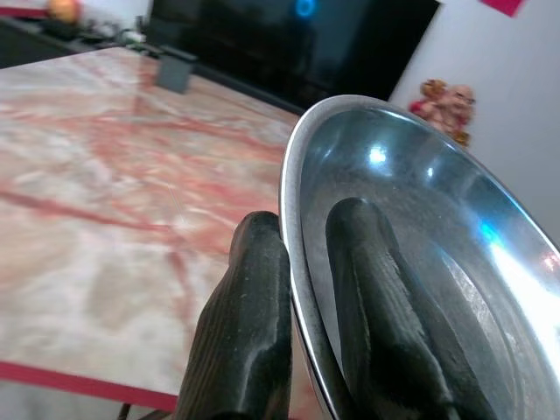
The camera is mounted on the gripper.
Operator: Which lies at a shorter distance from the camera: the surface at (275,120) or the surface at (495,250)?
Robot: The surface at (495,250)
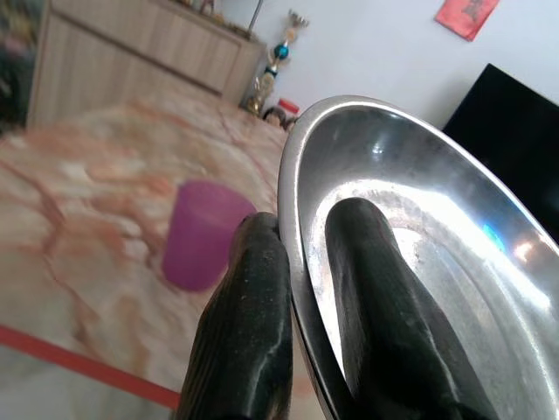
Operator: Which lies at a shorter distance from the camera: the surface at (449,20) or the plate at (384,193)?
Robot: The plate at (384,193)
